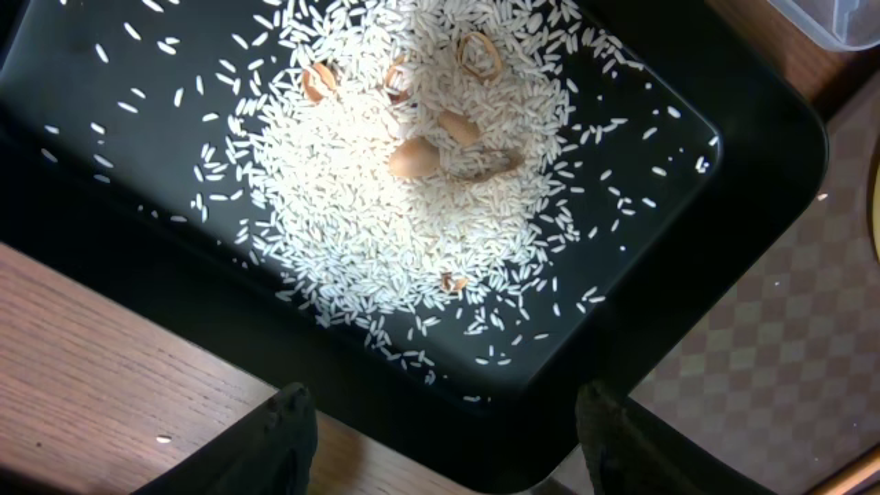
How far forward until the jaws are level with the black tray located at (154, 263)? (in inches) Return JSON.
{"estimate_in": 3.1}
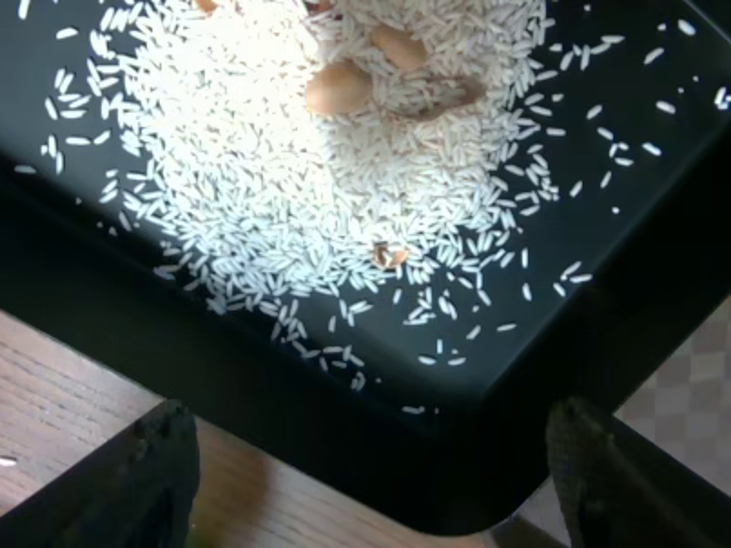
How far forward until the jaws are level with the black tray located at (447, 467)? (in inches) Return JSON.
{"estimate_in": 3.1}
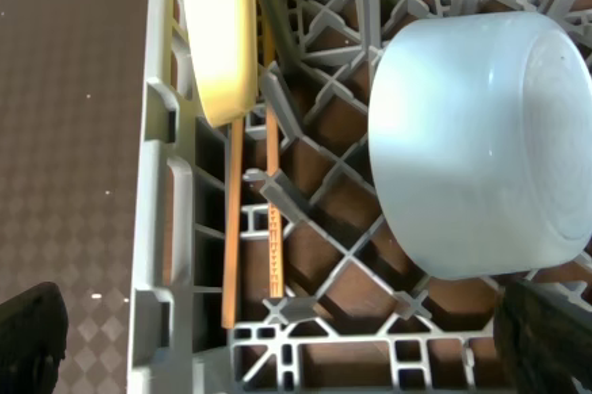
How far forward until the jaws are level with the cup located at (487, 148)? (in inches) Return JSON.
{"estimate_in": 2.3}
